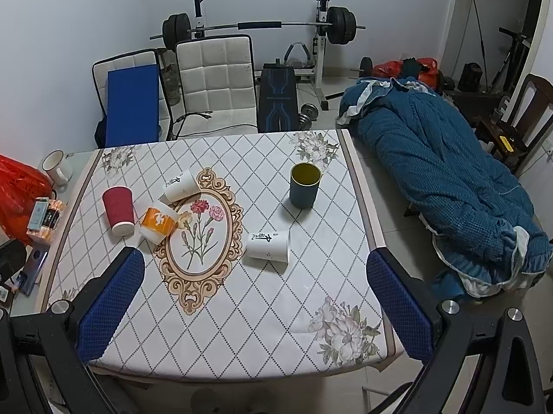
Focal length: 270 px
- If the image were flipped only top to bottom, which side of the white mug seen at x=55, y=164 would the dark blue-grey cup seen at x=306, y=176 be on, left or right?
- Right.
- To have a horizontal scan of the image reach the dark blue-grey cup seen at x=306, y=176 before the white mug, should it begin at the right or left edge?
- Right.
